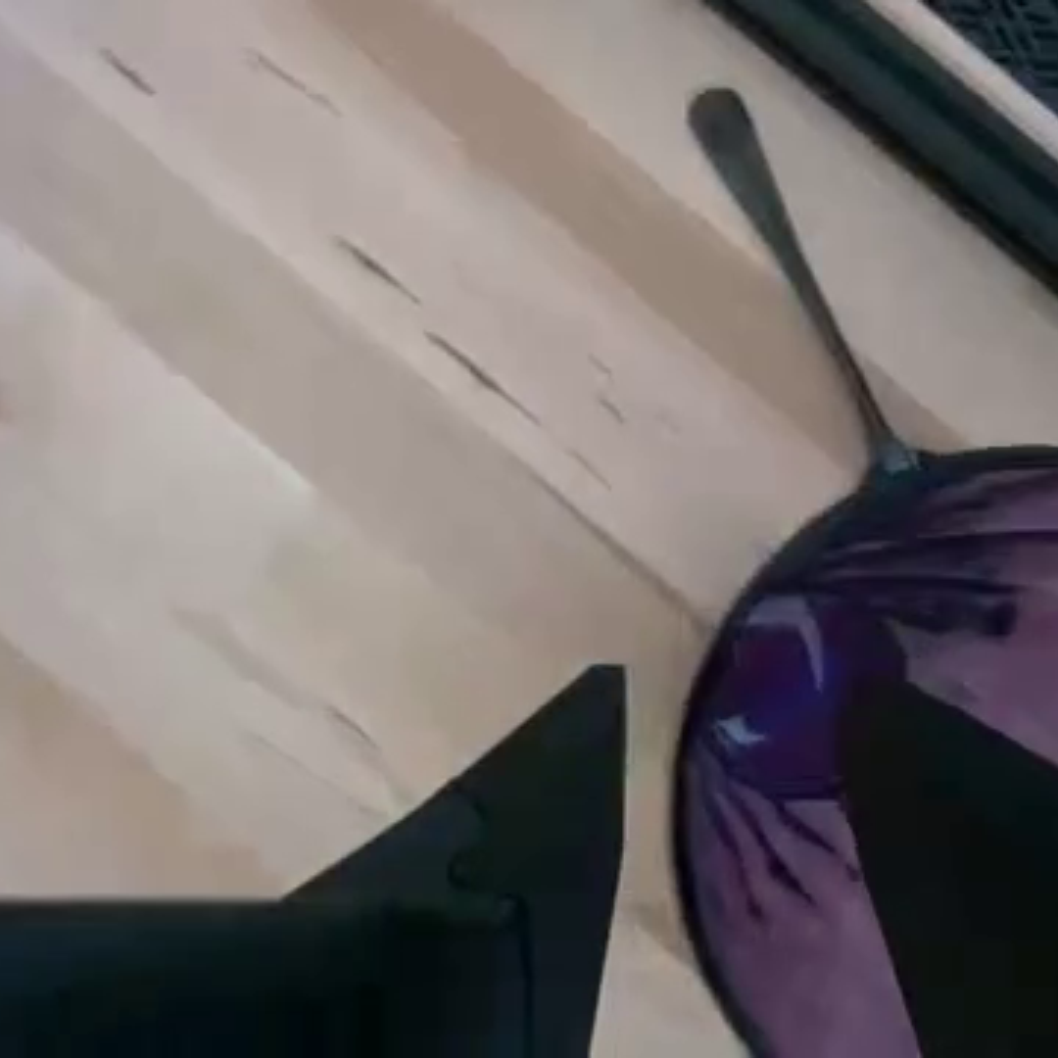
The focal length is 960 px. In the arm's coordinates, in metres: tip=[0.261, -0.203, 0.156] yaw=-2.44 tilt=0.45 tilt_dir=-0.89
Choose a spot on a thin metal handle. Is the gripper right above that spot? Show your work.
Thin metal handle: pixel (715, 116)
Spot straight below the gripper: (672, 650)
Gap right in the image ~ 0.012 m
Gap up in the image ~ 0.157 m
Image right, in the arm's axes = (cos(yaw), sin(yaw)) = (cos(-2.44), sin(-2.44)) = (-0.764, -0.645)
Image up, in the arm's axes = (-sin(yaw), cos(yaw)) = (0.645, -0.764)
Move = gap right * image right + gap up * image up = 0.012 * (-0.764, -0.645) + 0.157 * (0.645, -0.764) = (0.092, -0.128) m
New position = tip + move = (0.261, -0.203) + (0.092, -0.128) = (0.353, -0.331) m
Distance to move = sqrt(0.092**2 + (-0.128)**2) = 0.158 m
Lined up (within 0.02 m)? 0.158 >= 0.02, so no
